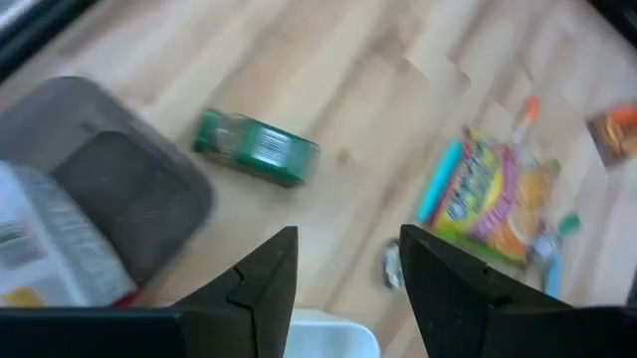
Input: The green can within 10 cm of the fingers' ends? Format: JSON
Output: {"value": false}
Input: After going 8 cm forward, am I still short of the grey tray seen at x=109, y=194? Format: JSON
Output: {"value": true}
Input: Estimate how far the grey tray sits to the left or right of the gripper tips. Give it in centimetres. Format: JSON Count right as positive.
Output: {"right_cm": -19.4}
